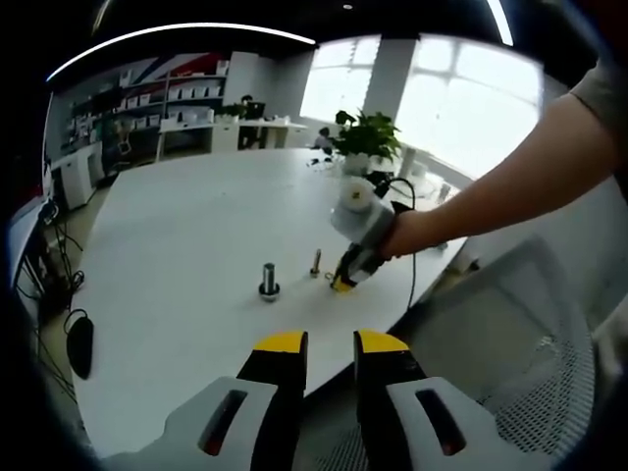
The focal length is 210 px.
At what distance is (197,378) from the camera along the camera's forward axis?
18.6 cm

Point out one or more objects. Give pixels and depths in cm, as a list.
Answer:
- small stud [316,261]: 37.9 cm

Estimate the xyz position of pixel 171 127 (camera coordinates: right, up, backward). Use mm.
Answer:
(-2070, 1491, -1854)

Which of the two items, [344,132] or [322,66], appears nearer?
[344,132]

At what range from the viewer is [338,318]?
326 mm

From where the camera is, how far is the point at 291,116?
413.6cm

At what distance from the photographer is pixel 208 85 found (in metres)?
3.355

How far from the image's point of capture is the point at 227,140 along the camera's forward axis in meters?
2.531

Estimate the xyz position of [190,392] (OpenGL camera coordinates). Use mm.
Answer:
(-174, -193, -166)

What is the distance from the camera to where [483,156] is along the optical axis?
1.831 m

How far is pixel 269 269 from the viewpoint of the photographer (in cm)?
29.5

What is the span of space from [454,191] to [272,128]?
3114 millimetres

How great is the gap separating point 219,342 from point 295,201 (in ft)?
1.611

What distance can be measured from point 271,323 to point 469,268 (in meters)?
2.558

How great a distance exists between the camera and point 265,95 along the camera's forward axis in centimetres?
431.6

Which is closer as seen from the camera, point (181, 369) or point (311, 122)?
point (181, 369)

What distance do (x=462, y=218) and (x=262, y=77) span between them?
19.368 feet

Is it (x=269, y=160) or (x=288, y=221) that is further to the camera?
(x=269, y=160)
